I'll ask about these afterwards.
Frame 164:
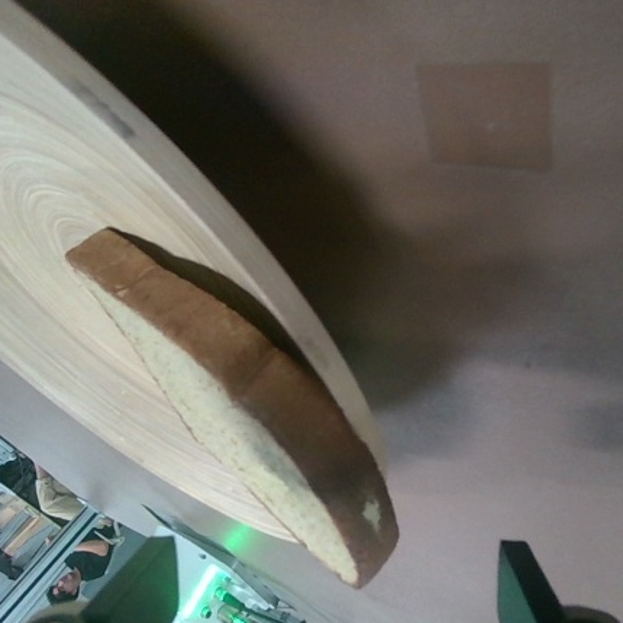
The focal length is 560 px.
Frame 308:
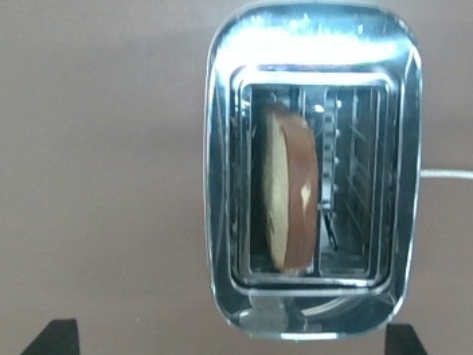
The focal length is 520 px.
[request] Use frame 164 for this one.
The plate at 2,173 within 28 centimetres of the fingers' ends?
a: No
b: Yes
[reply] b
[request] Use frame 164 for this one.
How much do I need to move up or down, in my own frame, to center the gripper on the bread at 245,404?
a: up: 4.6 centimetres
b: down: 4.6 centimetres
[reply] a
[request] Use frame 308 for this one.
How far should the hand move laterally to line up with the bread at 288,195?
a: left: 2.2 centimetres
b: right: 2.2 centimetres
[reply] b
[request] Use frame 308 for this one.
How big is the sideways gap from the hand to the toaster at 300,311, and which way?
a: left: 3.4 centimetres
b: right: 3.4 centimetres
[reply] b
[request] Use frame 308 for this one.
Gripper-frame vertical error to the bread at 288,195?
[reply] Up: 1.1 centimetres
